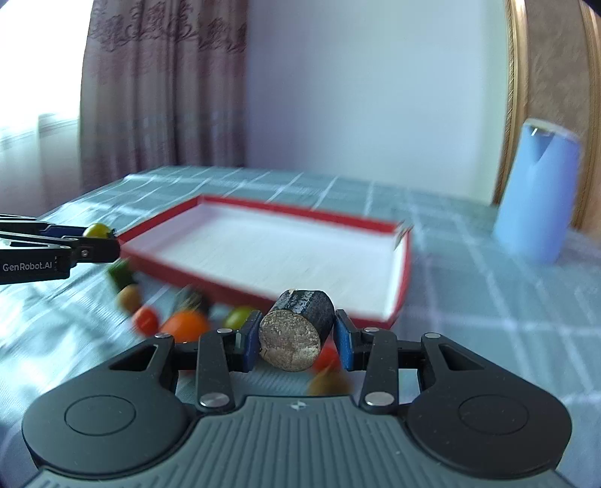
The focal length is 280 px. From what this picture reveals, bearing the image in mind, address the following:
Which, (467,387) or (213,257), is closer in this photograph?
(467,387)

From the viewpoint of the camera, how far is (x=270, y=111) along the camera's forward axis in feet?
4.116

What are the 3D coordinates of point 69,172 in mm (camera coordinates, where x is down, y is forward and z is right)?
(-278, 722, -810)

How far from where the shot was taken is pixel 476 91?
761mm

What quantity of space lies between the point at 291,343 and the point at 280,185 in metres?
0.517

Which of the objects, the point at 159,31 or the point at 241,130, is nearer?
the point at 159,31

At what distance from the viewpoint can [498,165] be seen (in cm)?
82.6

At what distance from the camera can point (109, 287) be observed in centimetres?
25.8

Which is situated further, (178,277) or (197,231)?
(197,231)

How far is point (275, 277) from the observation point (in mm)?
293

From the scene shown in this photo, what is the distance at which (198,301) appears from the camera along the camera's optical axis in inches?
8.29

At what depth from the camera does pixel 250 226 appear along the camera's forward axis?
0.400m

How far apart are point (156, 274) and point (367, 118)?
106.2cm

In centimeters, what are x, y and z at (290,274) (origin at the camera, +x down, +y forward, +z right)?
(2.5, 30.0, -0.8)

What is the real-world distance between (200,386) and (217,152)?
140.7 cm

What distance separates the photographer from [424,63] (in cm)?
82.4

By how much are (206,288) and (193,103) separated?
1.080m

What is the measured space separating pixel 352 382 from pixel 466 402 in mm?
144

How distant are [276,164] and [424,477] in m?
1.419

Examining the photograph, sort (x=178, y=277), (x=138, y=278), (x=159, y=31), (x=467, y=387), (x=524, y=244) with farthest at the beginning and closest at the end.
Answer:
(x=159, y=31) → (x=524, y=244) → (x=138, y=278) → (x=178, y=277) → (x=467, y=387)

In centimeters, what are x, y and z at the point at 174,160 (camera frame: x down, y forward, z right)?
(-38.7, 107.2, -52.7)

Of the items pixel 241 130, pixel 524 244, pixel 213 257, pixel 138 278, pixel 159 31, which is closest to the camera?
pixel 138 278

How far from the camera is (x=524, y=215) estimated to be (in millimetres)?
351
